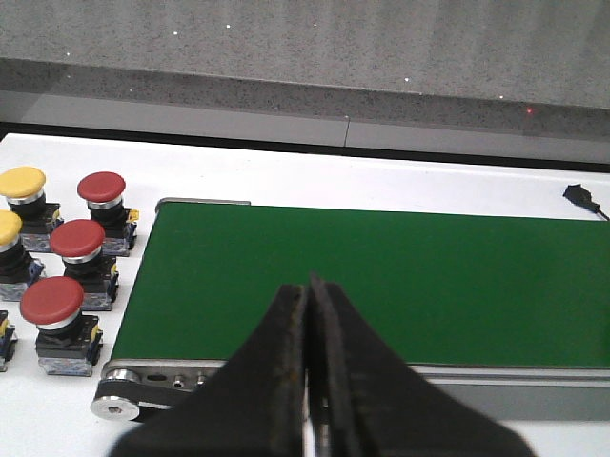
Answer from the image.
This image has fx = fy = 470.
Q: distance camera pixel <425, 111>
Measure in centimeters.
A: 55.6 centimeters
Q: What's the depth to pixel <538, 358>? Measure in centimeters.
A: 31.5 centimeters
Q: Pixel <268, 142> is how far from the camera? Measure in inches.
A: 23.4 inches
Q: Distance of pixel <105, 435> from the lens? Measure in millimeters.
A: 321 millimeters
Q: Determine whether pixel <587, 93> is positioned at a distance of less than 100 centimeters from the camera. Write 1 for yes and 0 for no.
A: 1
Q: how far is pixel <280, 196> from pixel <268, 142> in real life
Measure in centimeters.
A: 10.0 centimeters
